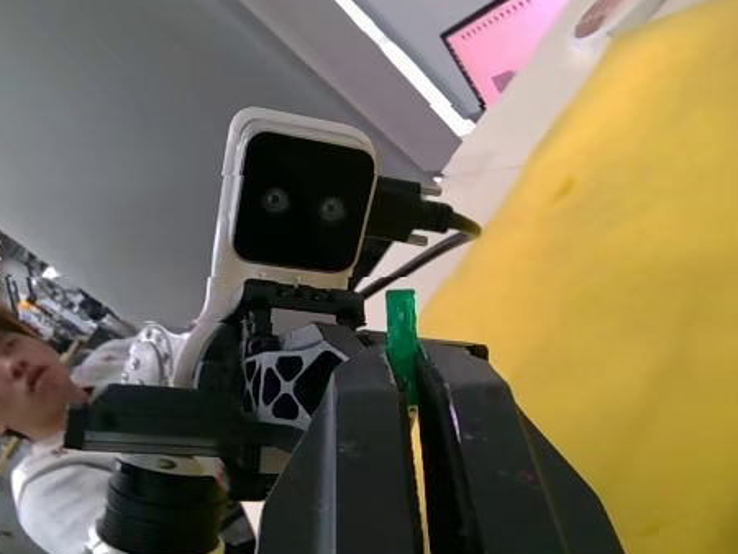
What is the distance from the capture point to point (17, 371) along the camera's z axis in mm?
912

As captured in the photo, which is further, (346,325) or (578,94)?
(578,94)

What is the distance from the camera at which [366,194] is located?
0.216m

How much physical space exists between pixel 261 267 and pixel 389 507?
15.8cm

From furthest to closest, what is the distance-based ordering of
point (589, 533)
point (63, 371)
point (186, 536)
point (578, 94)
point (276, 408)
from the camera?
point (63, 371)
point (578, 94)
point (186, 536)
point (276, 408)
point (589, 533)

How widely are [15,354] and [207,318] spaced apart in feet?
2.790

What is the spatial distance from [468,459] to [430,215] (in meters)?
0.185

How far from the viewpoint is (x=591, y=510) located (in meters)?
0.064

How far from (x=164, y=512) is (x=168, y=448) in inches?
6.23

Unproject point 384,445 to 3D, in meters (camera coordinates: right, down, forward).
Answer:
(0.002, 0.018, 0.067)

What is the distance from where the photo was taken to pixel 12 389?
0.909 metres

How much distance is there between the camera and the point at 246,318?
20.0cm

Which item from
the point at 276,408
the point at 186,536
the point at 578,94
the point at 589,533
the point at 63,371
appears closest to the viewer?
the point at 589,533

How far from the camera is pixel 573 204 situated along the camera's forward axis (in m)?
0.470

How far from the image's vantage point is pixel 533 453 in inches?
2.64

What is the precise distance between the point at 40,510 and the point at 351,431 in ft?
3.282

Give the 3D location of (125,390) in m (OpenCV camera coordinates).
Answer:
(-0.065, 0.030, 0.166)

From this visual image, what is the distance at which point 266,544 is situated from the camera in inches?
2.41

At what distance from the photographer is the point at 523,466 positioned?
65 mm

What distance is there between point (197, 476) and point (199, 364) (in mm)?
115

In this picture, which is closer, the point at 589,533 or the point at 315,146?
the point at 589,533

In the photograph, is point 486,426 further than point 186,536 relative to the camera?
No

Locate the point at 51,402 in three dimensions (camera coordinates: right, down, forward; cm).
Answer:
(-47.2, 18.6, 92.6)
